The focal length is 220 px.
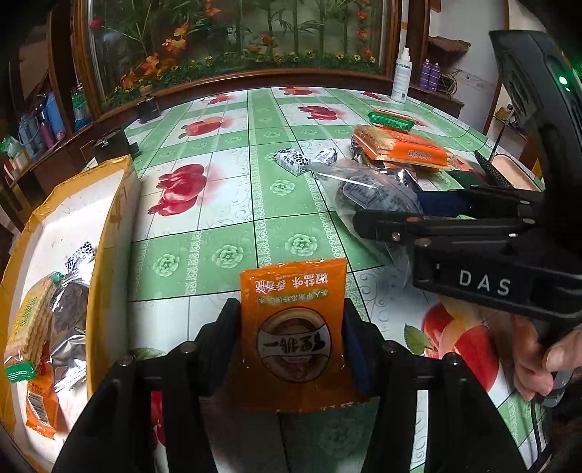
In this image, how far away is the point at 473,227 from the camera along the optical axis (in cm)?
6.4

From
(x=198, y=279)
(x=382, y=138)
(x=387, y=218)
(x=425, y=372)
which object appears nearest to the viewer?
(x=425, y=372)

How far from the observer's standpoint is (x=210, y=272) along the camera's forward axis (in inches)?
5.70

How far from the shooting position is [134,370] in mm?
58

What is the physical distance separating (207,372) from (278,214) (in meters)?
0.134

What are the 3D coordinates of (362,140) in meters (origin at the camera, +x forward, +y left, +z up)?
(0.200, -0.074, 0.105)

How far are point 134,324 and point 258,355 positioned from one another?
0.297 ft

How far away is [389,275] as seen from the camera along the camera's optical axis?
5.58 inches

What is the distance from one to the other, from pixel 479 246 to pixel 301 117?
354 mm

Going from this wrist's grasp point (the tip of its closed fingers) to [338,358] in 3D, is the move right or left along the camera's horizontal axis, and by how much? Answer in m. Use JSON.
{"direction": "right", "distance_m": 0.024}

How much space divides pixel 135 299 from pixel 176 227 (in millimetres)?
70

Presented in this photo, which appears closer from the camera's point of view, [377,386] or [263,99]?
[377,386]

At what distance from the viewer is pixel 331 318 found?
0.355 feet

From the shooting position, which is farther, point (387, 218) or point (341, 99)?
point (341, 99)

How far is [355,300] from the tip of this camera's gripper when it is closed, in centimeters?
4.1

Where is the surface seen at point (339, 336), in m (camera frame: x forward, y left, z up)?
(0.103, -0.025, -0.046)

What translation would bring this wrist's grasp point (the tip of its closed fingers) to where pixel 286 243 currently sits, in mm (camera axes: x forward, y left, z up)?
(29, 2, 35)

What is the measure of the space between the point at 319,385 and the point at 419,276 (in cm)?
6.9

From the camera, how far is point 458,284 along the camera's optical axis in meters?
0.062

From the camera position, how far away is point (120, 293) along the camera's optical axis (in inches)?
4.56

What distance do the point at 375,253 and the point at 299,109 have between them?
33.9 cm

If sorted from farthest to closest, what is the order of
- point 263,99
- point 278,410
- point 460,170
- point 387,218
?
point 263,99 → point 460,170 → point 387,218 → point 278,410

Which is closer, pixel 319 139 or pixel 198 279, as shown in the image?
pixel 198 279

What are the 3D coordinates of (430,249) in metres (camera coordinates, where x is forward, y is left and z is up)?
(0.069, -0.051, -0.002)

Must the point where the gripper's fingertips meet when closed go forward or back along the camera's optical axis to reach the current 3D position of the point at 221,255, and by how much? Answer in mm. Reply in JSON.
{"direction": "forward", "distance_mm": 24}

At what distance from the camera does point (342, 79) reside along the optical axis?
3.302ft

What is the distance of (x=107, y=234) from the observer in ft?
0.360
